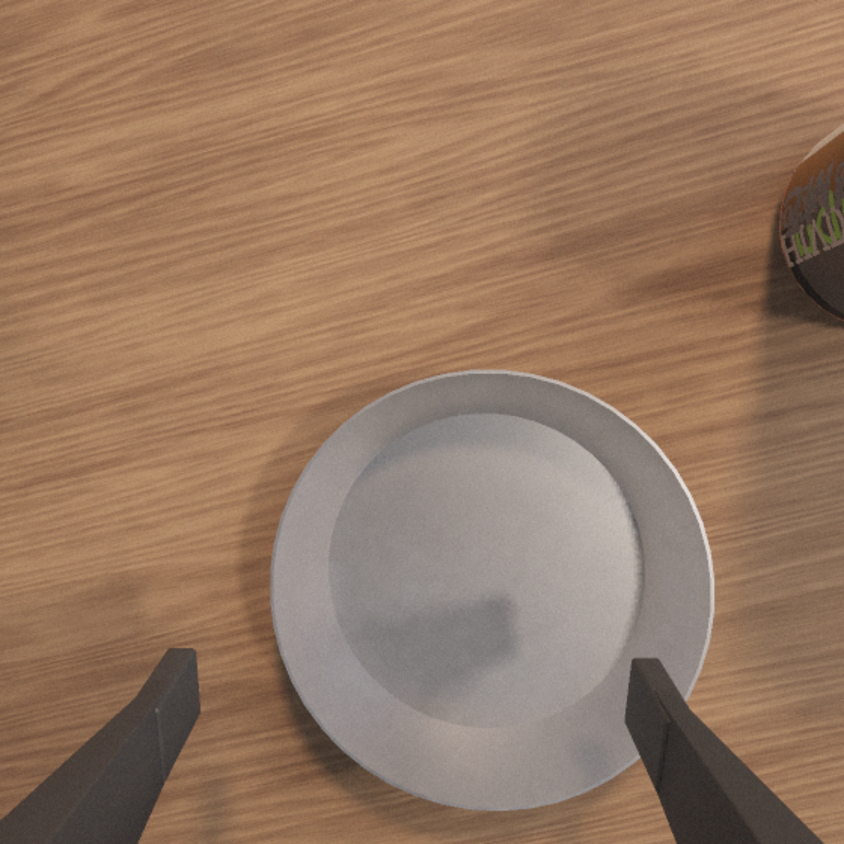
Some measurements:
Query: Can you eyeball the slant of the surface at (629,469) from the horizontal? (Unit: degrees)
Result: 60
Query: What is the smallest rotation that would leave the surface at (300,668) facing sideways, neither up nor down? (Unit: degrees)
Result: 22
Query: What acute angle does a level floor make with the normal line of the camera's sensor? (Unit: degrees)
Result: 86
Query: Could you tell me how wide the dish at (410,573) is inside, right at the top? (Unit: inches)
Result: 5
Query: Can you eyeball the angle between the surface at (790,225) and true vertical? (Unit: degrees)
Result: 0
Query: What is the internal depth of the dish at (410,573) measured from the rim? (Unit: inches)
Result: 1
